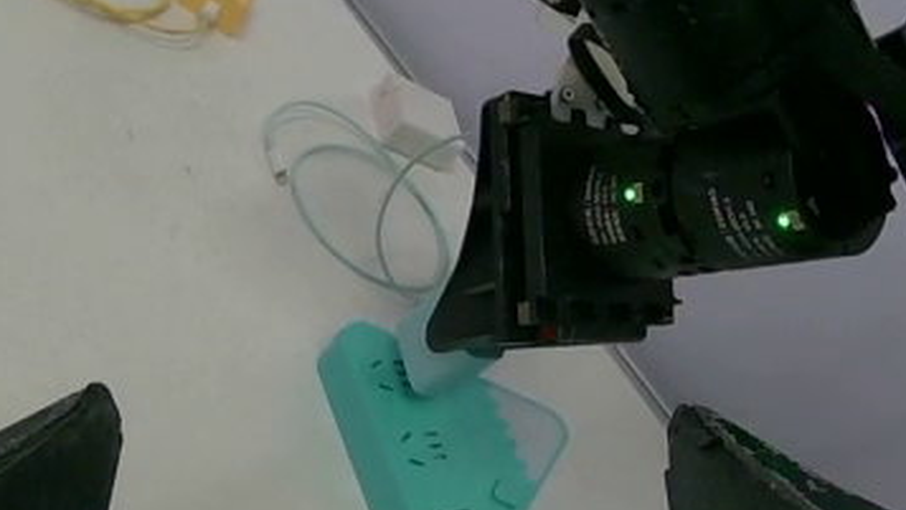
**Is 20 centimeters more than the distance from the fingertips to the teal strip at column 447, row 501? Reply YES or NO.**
NO

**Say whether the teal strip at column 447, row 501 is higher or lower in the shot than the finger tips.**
lower

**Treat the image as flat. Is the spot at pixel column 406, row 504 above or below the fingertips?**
below

